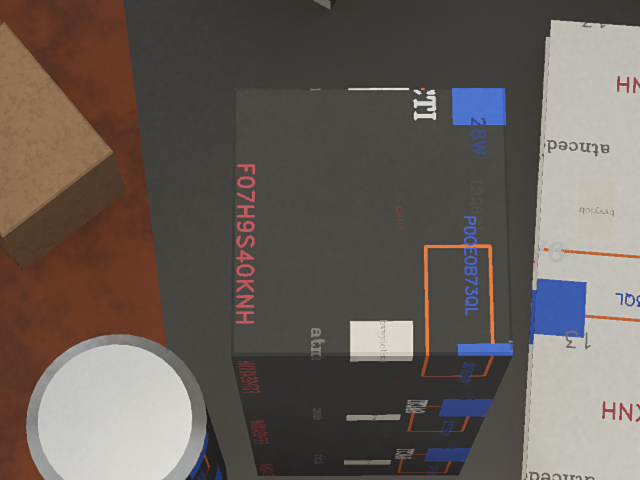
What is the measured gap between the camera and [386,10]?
0.742m

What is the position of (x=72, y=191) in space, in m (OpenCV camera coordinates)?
(-0.087, -0.017, 0.681)

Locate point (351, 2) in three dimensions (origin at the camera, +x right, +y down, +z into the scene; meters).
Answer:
(0.012, -0.091, 0.743)

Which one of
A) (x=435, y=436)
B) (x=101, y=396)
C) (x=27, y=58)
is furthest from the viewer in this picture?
(x=27, y=58)

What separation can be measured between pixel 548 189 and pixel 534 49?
0.064 metres

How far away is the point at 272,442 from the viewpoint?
0.623 m

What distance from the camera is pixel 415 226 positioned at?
0.502m

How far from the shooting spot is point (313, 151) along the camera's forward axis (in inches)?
19.99

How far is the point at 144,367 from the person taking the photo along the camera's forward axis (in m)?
0.569

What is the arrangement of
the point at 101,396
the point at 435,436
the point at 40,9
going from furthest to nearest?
the point at 40,9 → the point at 435,436 → the point at 101,396

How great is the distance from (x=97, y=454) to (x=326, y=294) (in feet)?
0.342

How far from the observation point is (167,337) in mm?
708

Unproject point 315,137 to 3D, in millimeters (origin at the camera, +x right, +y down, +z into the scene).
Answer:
(-1, -27, 509)

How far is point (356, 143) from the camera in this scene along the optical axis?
0.508 metres

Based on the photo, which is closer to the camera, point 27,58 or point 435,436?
point 435,436

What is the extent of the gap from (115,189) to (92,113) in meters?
0.037

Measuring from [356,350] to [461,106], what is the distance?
0.071m

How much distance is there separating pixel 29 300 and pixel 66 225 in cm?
3.2

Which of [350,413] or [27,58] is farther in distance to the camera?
[27,58]

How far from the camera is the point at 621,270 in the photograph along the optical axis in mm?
696

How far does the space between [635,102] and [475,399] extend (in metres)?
0.200

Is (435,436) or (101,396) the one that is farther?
(435,436)

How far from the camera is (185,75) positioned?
735 mm
